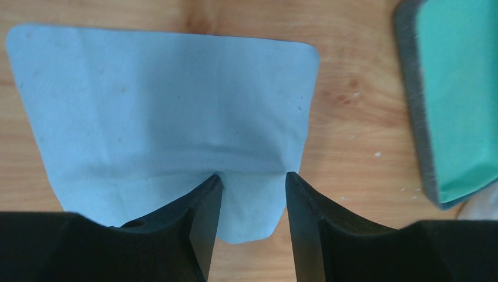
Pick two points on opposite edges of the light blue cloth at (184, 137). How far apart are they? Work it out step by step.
Physical size ≈ 13.8 cm
Edges: (31, 127), (303, 145)
Apparent size = sqrt((303 - 31)^2 + (145 - 127)^2) = 273 px
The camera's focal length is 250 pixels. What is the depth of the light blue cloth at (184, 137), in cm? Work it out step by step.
Depth = focal length * physical size / apparent size = 250 * 13.8 / 273 = 12.6 cm
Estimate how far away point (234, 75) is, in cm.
12.6
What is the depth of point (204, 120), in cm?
13.1
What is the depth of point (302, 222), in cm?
9.5
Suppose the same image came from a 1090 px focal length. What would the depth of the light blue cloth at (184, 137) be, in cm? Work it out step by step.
Depth = focal length * physical size / apparent size = 1090 * 13.8 / 273 = 55.1 cm
